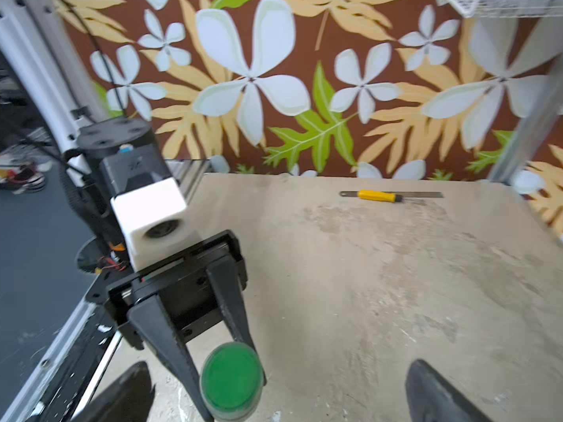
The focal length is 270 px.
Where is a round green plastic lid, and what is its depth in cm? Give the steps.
Location: (232, 370)
Edge pixels: (201, 378), (262, 378)
Span in the image = 262 - 201 = 61 px
Actual span ≈ 3.2 cm
Depth = focal length · actual span / span in the image = 270 · 3.2 / 61 = 14.2 cm
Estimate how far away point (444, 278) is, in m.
0.431
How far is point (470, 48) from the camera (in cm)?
49.8
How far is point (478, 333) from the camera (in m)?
0.368
